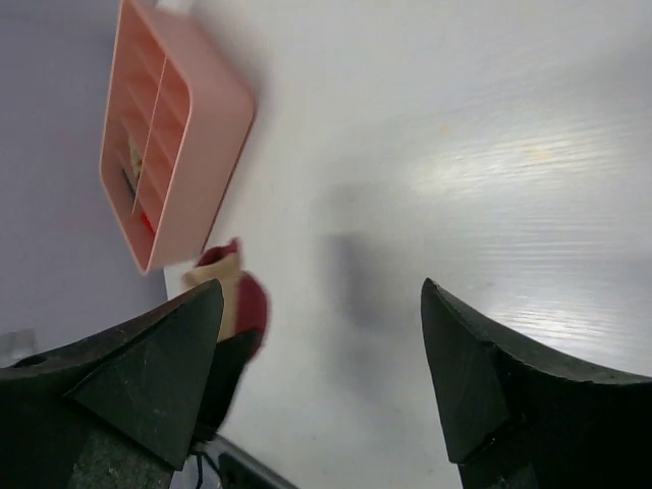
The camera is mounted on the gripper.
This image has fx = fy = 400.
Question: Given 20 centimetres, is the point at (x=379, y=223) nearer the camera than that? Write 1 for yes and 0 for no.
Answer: 0

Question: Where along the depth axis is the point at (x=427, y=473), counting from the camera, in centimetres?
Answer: It's 35.4 centimetres away.

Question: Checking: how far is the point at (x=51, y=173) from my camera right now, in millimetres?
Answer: Roughly 644 millimetres.

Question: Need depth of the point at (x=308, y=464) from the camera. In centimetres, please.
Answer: 49.0 centimetres or so.

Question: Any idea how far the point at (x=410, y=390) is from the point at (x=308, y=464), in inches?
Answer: About 8.7 inches.

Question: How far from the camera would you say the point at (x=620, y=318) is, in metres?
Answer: Depth: 0.231 metres.

